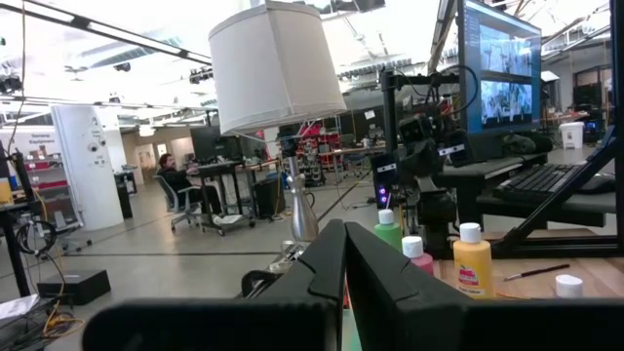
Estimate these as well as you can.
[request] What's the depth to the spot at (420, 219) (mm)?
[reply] Estimated at 616mm.
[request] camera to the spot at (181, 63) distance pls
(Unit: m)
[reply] I'd estimate 4.760m.
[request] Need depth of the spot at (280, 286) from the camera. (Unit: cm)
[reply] It's 6.3cm away.
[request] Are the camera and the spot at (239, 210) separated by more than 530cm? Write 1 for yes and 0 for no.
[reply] 0
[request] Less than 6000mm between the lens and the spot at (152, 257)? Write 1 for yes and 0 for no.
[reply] 1
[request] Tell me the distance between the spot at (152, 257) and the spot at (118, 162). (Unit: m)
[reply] ~2.561m
